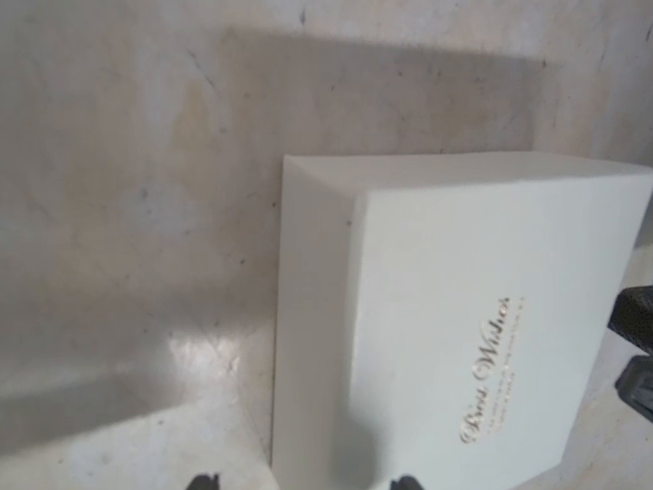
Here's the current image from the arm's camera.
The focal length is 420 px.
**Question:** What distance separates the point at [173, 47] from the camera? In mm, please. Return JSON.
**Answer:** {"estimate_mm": 81}

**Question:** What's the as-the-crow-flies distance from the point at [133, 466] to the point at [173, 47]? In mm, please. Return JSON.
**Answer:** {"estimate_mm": 94}

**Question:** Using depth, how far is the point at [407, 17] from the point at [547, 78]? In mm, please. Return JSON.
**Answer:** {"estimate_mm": 58}

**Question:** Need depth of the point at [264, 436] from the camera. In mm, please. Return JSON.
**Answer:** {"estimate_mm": 124}

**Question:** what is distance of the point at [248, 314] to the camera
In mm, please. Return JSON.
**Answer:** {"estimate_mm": 109}

